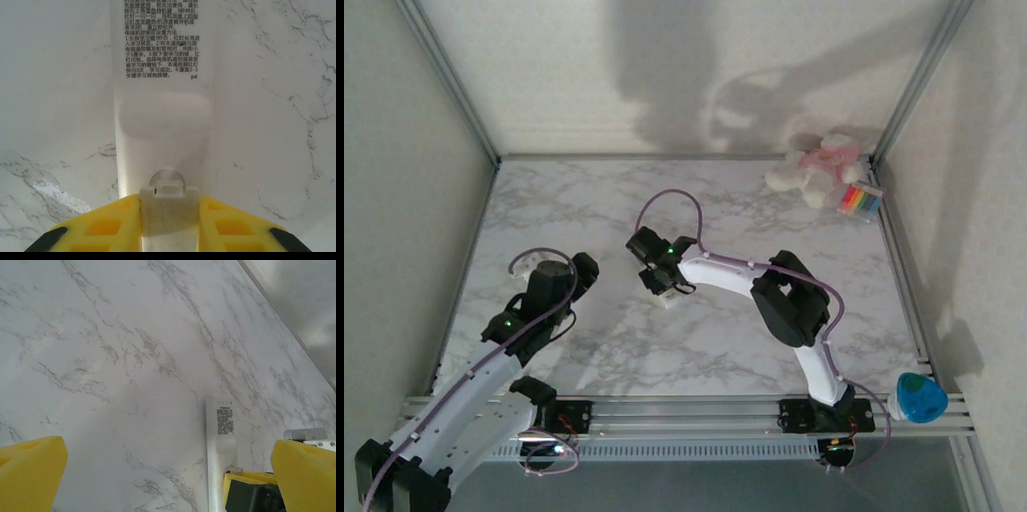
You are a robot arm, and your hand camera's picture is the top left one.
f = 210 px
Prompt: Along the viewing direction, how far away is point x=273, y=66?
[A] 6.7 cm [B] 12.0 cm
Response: [B] 12.0 cm

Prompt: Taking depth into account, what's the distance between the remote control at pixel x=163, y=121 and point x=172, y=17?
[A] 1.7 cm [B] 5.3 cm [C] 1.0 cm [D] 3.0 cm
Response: [B] 5.3 cm

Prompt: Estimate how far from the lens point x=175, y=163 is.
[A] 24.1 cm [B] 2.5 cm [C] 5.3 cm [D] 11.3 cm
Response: [D] 11.3 cm

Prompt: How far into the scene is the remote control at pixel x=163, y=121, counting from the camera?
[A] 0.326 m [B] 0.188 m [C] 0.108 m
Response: [C] 0.108 m

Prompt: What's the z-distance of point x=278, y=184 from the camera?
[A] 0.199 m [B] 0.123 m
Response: [B] 0.123 m

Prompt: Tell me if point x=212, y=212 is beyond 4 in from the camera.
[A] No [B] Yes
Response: [A] No

